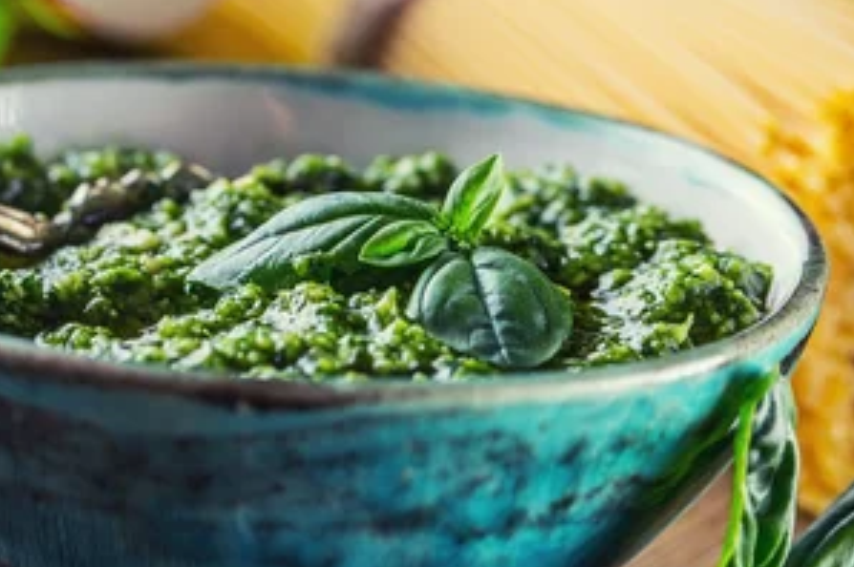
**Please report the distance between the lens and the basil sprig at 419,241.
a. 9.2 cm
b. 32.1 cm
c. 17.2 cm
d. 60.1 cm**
b.

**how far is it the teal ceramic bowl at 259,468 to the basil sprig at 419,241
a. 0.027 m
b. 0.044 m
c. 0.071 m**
b.

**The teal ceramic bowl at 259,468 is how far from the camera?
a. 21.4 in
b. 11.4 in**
b.

